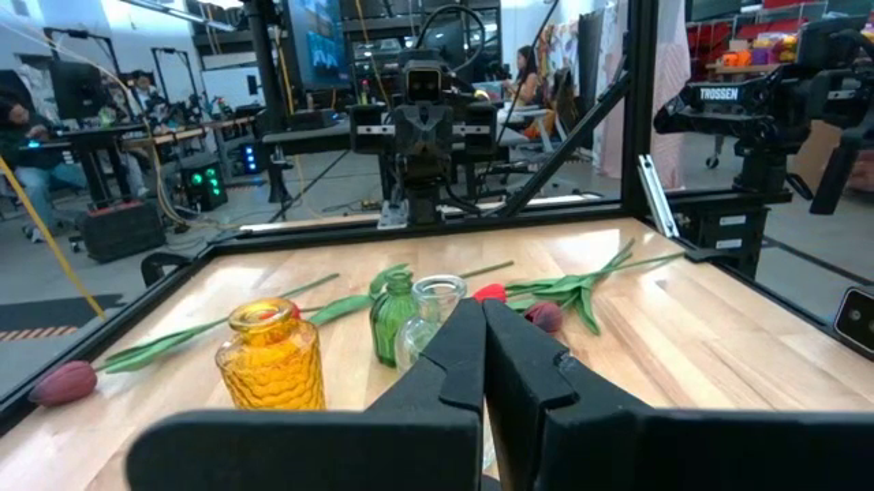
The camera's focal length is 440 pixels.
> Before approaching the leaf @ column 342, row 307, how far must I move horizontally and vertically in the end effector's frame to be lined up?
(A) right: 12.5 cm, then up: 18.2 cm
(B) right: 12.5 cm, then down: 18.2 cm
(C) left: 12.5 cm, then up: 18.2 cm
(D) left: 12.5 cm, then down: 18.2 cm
D
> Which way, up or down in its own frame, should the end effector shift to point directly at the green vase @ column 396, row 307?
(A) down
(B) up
A
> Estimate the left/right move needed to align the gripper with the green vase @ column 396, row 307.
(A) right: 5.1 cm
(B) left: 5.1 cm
B
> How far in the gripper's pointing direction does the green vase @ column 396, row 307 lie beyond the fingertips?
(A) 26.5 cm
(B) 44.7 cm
A
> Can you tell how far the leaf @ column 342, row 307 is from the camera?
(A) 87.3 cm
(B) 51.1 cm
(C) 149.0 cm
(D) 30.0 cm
B
